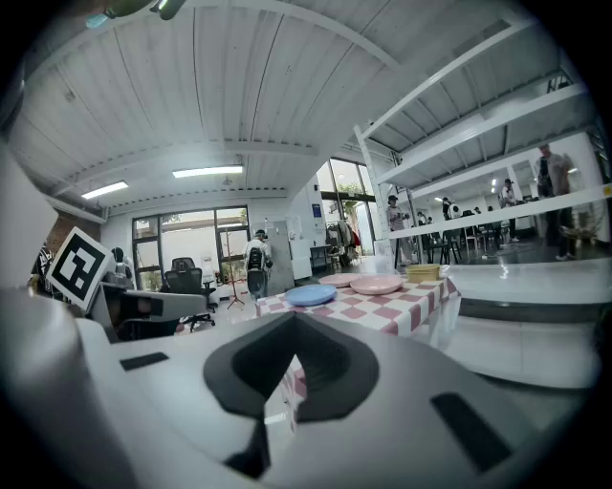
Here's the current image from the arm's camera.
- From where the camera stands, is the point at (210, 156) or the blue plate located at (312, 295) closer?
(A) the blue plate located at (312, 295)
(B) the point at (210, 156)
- (A)
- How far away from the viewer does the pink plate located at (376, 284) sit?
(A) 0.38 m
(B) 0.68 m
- (B)
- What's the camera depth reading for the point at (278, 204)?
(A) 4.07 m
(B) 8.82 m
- (A)
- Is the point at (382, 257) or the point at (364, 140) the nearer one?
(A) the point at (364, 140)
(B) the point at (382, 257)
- (A)
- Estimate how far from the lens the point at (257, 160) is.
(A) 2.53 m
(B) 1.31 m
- (A)
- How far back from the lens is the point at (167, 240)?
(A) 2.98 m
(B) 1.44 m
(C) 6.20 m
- (A)
